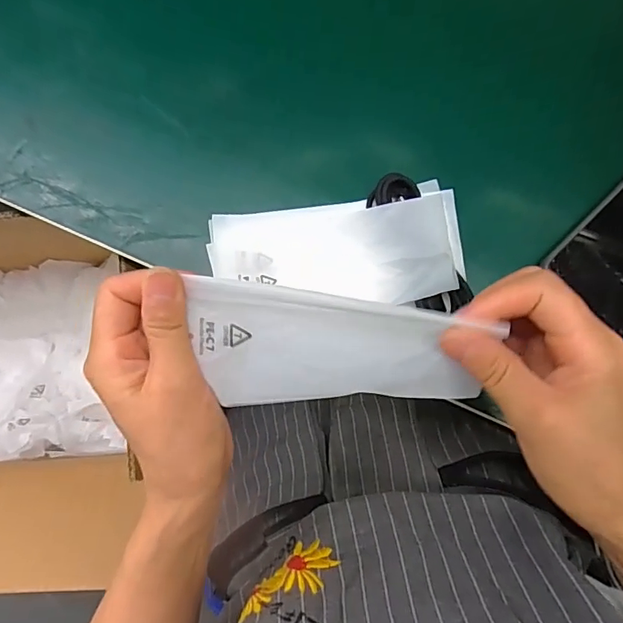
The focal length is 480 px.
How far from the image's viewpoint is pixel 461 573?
25.1 centimetres

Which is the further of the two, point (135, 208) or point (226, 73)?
point (226, 73)

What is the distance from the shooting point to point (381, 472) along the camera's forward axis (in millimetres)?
349

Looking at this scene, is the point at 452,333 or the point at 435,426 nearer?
the point at 452,333

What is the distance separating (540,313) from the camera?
0.212m

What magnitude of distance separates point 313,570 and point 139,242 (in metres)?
0.243

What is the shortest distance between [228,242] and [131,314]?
4.49 inches

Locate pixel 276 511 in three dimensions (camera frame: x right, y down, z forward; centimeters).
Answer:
(-2.6, 15.1, 36.5)

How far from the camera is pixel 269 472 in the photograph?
0.397 meters

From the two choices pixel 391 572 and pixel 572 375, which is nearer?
pixel 572 375

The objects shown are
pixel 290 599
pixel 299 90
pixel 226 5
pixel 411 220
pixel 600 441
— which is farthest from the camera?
pixel 299 90

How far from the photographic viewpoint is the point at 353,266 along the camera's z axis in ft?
1.088

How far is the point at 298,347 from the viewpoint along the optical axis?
247mm

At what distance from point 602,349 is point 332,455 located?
22.2cm

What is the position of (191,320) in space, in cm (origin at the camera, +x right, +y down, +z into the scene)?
(-5.9, 0.4, 23.9)

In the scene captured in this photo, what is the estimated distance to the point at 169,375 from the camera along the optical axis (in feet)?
0.727

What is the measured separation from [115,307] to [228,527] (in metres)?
0.241

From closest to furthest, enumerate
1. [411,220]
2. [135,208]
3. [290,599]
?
[290,599], [411,220], [135,208]

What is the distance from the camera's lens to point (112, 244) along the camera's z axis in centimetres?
35.0

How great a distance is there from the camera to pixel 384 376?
24.5 cm

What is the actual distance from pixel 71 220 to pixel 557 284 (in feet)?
1.050

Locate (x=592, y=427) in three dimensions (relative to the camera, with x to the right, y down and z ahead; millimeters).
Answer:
(119, 49, 204)

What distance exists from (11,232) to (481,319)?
2.087 feet
